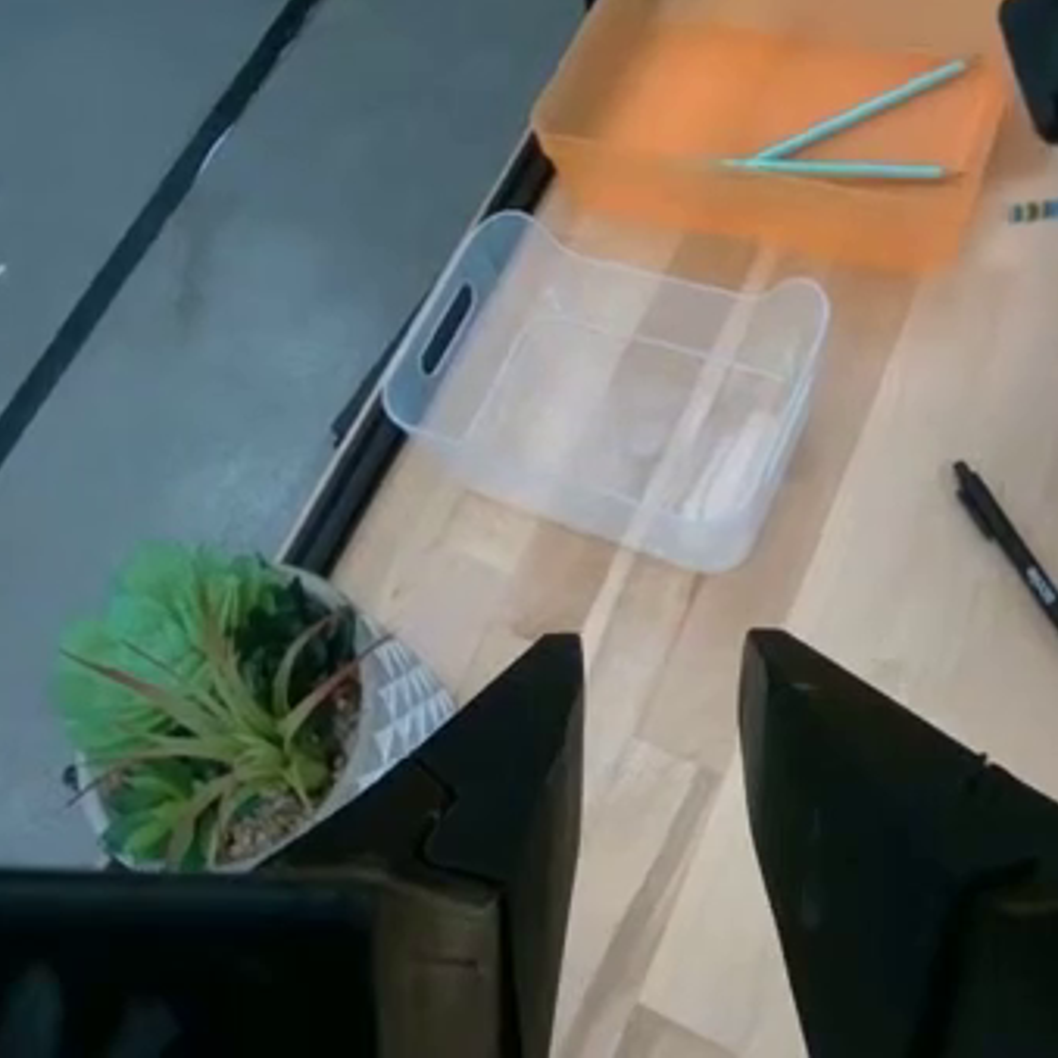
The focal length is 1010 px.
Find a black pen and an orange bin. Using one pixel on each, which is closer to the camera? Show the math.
Black pen: at (972, 491), depth ~ 49.8 cm
Orange bin: at (756, 29), depth ~ 67.4 cm
Compare the depths: 49.8 < 67.4
Closer: black pen
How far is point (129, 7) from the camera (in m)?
2.26
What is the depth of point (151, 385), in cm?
176.7
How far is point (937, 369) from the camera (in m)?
0.54
